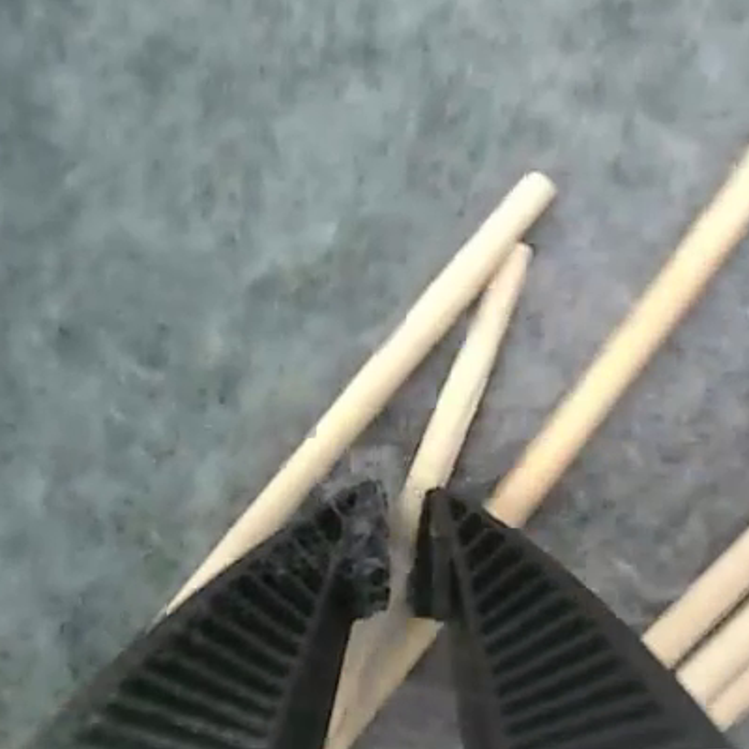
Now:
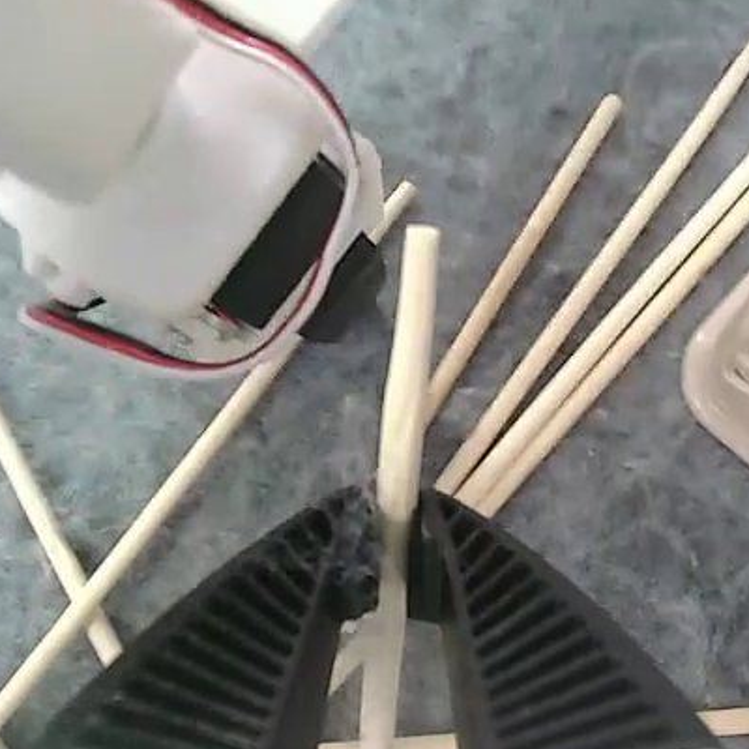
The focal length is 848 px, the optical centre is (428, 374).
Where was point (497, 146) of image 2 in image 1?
[714, 123]
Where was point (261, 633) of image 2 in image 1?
on the gripper
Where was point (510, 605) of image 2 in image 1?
on the gripper
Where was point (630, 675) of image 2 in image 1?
on the gripper
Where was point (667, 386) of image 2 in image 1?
out of view
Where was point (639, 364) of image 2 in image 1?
out of view
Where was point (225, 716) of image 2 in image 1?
on the gripper
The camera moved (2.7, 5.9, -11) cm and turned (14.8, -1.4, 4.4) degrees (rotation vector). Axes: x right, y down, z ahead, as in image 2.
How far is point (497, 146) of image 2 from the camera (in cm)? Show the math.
In image 1: (714, 123)
Lens distortion: small
Corrected for the turn = (714, 123) rotated by (-14.8, 1.4, -4.4) degrees = (713, 327)
Parallax in x = 713 - 497 = 216 px
Pixels from centre = 713 - 428 = 285 px
Depth = (focal length * move right - pixels from centre * move ahead) / parallax = (848 * 2.7 - 285 * (-11)) / 216 = (2289.6 - (-3135)) / 216 = 5424.6 / 216 = 25.1 cm
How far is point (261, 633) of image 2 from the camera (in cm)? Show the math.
In image 1: it moves with the camera, so can't triangulate
Estimated depth ~ 10.1 cm
